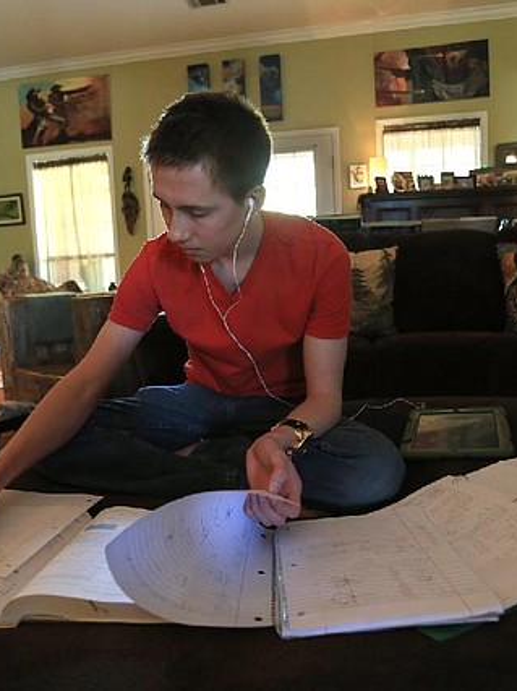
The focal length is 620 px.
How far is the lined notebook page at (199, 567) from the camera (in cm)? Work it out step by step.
Opposite edges: (105, 558), (274, 558)
Physical size ≈ 17.5 cm
Size in pixels = 274 − 105 = 169 px
Distance = focal length × physical size / size in pixels = 620 × 17.5 / 169 = 64.2 cm
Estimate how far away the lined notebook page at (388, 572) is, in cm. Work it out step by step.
Opposite edges: (276, 619), (499, 599)
Physical size ≈ 22.5 cm
Size in pixels = √((499 − 276)² + (619 − 599)²) = 224 px
Distance = focal length × physical size / size in pixels = 620 × 22.5 / 224 = 62.3 cm
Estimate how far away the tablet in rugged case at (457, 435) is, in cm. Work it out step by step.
Opposite edges: (403, 433), (511, 433)
Physical size ≈ 19.6 cm
Size in pixels = 511 − 403 = 108 px
Distance = focal length × physical size / size in pixels = 620 × 19.6 / 108 = 112.5 cm
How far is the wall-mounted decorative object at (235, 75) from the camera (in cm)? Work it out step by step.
Opposite edges: (237, 58), (239, 95)
Physical size ≈ 36.2 cm
Size in pixels = √((239 − 237)² + (95 − 58)²) = 37 px
Distance = focal length × physical size / size in pixels = 620 × 36.2 / 37 = 606.6 cm
